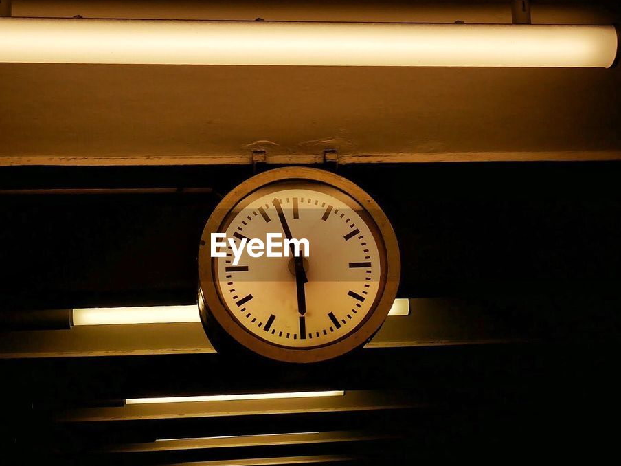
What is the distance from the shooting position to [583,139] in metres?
3.29

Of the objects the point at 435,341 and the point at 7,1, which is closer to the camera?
the point at 7,1

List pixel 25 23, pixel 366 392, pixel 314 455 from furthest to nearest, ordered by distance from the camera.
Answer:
pixel 314 455, pixel 366 392, pixel 25 23

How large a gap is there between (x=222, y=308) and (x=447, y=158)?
1229mm

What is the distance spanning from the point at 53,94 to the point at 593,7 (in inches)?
83.9

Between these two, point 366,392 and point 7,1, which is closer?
point 7,1

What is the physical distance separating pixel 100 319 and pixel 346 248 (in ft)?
10.1

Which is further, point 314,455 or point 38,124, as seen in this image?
point 314,455

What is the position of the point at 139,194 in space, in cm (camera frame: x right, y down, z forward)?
(-76, -17, 357)

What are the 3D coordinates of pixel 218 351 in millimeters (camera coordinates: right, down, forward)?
(-301, 389, 2611)

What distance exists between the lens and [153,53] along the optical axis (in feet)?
8.29

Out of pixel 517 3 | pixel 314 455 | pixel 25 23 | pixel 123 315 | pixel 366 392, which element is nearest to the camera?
pixel 25 23

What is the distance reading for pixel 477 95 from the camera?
3293mm

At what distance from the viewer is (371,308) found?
8.66ft

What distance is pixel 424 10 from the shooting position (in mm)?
3018

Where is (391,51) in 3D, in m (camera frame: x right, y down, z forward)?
(0.26, -0.59, 2.58)

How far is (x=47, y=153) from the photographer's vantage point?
10.4 feet

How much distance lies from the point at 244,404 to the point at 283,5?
561 cm

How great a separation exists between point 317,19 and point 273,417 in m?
5.68

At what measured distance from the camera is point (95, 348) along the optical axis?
554cm

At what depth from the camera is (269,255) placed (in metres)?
2.69

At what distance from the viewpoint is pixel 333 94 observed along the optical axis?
326cm

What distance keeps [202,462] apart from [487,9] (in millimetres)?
10124
